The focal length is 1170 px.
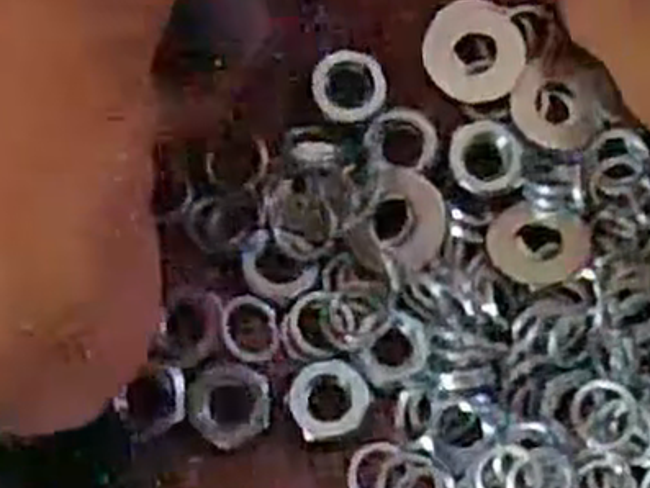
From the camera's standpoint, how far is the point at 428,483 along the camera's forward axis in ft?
0.778

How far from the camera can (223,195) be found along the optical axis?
0.245m

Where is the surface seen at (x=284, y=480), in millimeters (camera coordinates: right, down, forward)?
(-8, 48, 239)

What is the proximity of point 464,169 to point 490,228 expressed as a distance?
14mm

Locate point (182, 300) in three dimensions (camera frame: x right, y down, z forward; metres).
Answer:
(-0.028, 0.012, 0.240)

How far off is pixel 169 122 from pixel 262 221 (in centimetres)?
2.7

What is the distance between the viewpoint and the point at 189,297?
24.0cm

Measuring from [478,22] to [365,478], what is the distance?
0.102 metres

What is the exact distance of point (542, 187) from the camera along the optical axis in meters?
0.247

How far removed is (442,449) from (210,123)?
8.1 cm

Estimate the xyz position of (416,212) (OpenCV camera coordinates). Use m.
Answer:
(0.019, -0.007, 0.247)

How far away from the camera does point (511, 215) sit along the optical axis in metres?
0.245

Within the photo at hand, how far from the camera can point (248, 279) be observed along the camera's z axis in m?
0.244

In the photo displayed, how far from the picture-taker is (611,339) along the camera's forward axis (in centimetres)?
23.1

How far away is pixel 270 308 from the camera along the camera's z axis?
0.244m

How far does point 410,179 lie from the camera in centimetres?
24.8

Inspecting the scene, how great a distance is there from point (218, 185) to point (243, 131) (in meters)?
0.012

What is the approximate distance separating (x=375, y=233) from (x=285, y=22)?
4.9 centimetres
